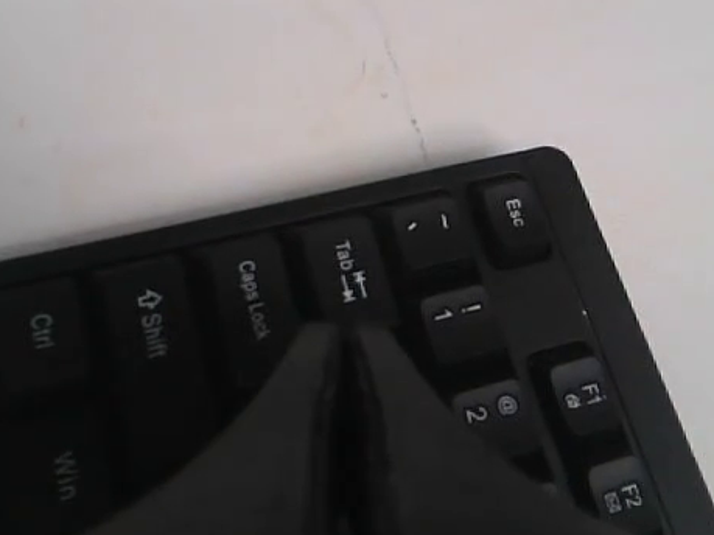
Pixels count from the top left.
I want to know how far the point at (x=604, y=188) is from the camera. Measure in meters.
0.192 m
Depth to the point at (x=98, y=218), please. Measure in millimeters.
161 mm
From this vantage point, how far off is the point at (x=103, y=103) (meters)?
0.168 m
